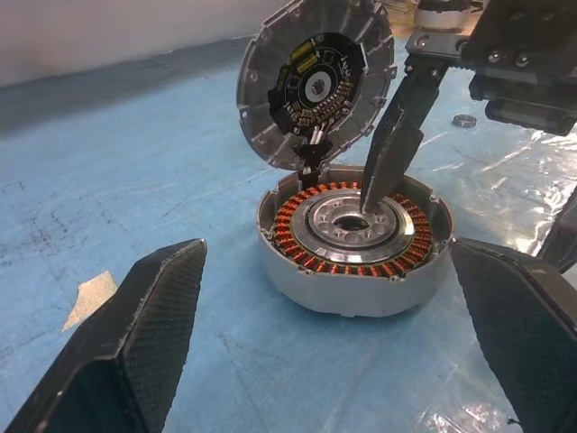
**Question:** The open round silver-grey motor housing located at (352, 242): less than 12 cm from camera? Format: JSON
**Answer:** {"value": false}

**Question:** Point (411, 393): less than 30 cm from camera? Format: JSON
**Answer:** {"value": true}

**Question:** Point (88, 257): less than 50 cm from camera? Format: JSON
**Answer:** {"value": true}

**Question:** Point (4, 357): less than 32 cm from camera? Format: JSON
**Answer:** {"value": true}

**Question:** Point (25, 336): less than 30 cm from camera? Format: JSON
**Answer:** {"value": true}

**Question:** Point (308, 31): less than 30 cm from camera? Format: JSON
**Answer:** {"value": true}

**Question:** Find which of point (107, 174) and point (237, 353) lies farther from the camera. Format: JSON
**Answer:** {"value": "point (107, 174)"}

